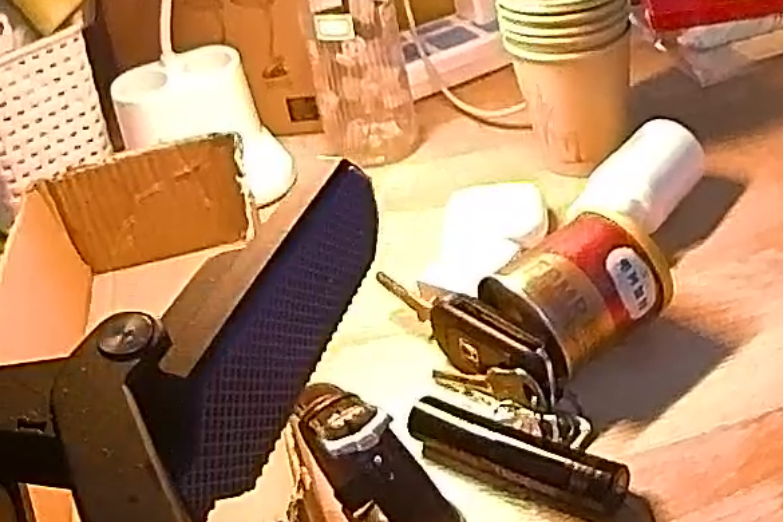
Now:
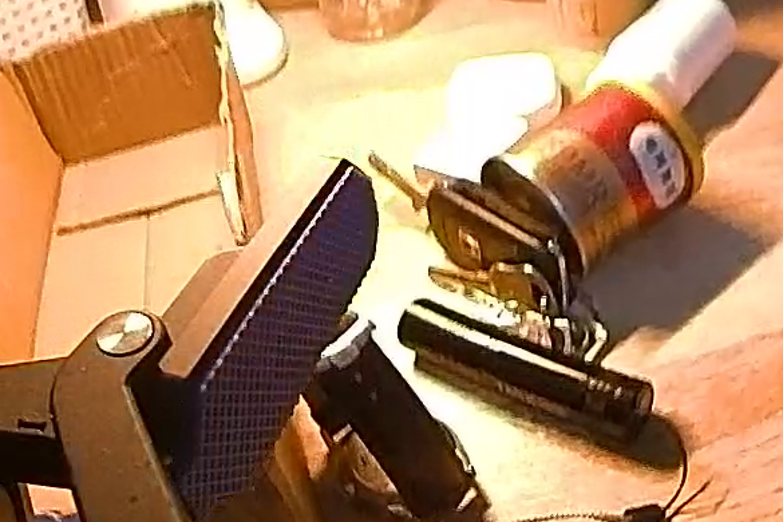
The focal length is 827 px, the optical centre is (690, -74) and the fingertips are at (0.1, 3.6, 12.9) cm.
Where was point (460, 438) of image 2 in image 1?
[464, 514]
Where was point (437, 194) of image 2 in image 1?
[438, 308]
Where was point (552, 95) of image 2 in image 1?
[539, 220]
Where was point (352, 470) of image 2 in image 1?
out of view
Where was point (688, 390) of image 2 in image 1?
[659, 472]
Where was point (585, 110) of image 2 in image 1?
[568, 235]
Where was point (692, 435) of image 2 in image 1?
[663, 510]
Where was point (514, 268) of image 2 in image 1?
[508, 371]
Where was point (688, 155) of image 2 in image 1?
[658, 274]
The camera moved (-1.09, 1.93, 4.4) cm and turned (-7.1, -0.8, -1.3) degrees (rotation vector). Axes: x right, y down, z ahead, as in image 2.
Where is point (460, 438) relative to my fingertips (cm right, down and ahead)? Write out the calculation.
Match in image 1: (464, 514)
Lens distortion: too large to triangulate
Depth ≈ 21.0 cm
Right of the camera ≈ -7.0 cm
Down from the camera ≈ 15.6 cm
Offset = (right, down, depth) − fingertips = (-7.0, 15.6, 21.0) − (0.1, 3.6, 12.9) = (-7.1, 12.0, 8.1) cm
Between the fingers? no
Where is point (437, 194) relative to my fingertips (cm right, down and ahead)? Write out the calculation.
Match in image 1: (438, 308)
Lens distortion: too large to triangulate
Depth ≈ 27.8 cm
Right of the camera ≈ -9.2 cm
Down from the camera ≈ 9.7 cm
Offset = (right, down, depth) − fingertips = (-9.2, 9.7, 27.8) − (0.1, 3.6, 12.9) = (-9.3, 6.1, 14.9) cm
Between the fingers? no
